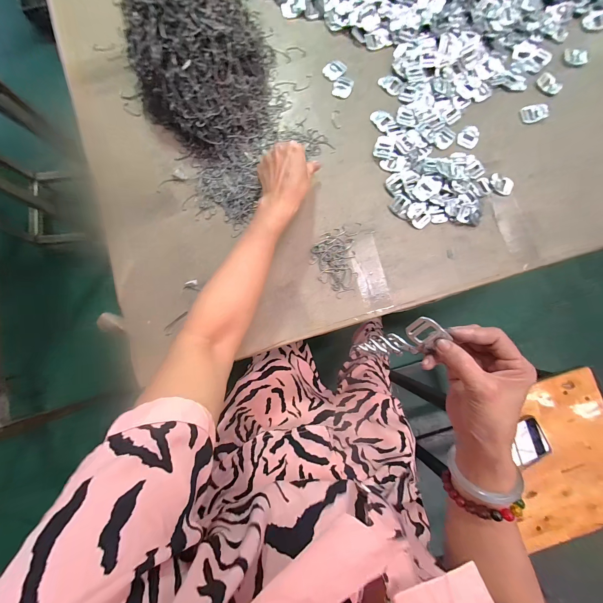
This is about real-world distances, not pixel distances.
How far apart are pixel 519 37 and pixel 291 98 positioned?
416mm

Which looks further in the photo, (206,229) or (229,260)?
(206,229)

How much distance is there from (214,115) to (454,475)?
1.878 ft

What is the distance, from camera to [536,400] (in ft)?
1.92

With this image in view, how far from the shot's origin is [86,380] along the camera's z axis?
52.19 inches

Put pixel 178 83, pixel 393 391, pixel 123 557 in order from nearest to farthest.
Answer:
1. pixel 123 557
2. pixel 178 83
3. pixel 393 391

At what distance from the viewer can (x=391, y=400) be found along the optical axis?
0.61 m

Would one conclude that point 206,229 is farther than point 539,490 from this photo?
No

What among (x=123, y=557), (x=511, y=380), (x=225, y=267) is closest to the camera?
(x=123, y=557)

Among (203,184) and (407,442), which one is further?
(407,442)

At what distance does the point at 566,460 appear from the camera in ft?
1.86

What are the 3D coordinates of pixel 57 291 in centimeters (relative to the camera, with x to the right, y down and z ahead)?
(-112.3, -4.8, 124.8)

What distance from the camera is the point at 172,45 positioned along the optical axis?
38.0cm

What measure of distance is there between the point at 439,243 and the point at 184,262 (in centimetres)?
41.5

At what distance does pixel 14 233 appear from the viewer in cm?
110.2

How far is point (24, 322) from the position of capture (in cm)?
122.1

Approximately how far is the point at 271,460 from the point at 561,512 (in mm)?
638

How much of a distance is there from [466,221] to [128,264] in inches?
21.31

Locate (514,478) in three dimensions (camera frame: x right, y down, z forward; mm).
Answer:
(202, 168, 257)

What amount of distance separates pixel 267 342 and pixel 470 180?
1.377ft

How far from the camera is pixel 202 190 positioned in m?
0.45

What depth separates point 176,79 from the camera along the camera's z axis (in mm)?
397

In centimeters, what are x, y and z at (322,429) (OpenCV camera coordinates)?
(3.3, 20.1, 42.4)
